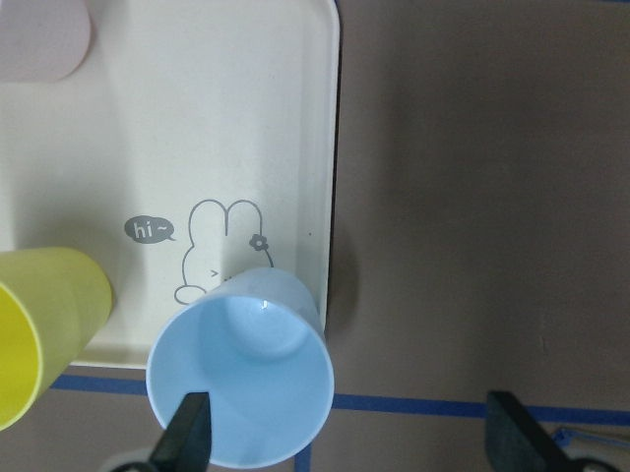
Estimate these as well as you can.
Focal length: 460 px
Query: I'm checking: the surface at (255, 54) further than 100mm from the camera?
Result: Yes
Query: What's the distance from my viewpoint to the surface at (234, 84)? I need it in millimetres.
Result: I'd say 245mm.
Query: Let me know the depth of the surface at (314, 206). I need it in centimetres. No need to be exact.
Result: Close to 25cm.
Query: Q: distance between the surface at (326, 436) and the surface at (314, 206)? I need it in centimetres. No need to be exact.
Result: roughly 15cm
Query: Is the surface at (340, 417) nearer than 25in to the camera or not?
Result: Yes
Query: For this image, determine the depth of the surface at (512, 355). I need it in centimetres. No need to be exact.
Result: 27cm or so.
